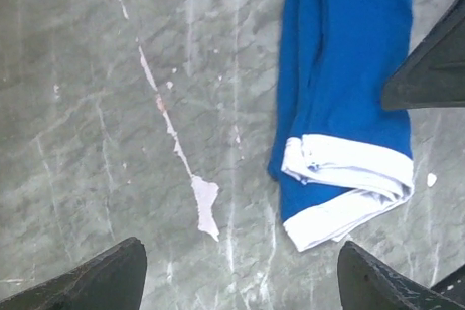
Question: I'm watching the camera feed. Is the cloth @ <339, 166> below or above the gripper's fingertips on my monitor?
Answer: above

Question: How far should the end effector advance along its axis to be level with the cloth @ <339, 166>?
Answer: ~9.5 cm

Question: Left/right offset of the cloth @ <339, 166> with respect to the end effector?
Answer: 5.4 cm right

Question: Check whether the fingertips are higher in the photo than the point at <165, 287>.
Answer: yes

